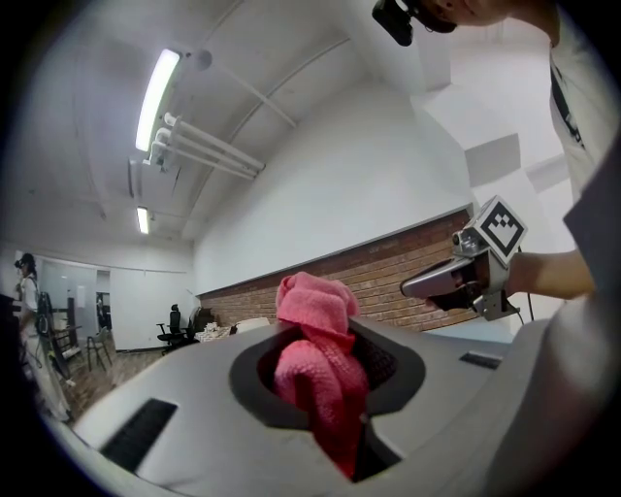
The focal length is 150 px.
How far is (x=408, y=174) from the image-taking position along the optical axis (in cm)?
75.9

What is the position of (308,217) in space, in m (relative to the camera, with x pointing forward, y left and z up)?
(1.173, 0.071, 0.222)

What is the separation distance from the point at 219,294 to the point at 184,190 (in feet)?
6.884

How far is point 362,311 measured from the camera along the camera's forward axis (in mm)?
973

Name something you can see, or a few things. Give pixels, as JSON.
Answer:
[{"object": "pink cloth", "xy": [313, 365]}]

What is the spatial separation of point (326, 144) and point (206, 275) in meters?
3.255

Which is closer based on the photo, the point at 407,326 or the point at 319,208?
the point at 407,326

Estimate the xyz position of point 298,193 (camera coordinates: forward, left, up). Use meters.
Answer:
(1.267, 0.166, 0.465)

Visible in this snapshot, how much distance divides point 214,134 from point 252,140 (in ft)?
1.773

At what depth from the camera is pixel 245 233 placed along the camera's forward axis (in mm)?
1738

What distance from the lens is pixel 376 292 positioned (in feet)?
3.073

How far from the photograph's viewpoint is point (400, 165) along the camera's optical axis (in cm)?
78.8

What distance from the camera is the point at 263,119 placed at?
1.329 metres

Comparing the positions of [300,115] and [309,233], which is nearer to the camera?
[309,233]

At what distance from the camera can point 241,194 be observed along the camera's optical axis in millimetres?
1970

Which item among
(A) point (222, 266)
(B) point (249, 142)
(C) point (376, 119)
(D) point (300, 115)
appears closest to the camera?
(C) point (376, 119)

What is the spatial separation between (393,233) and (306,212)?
0.695 meters

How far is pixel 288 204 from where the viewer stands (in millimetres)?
1325
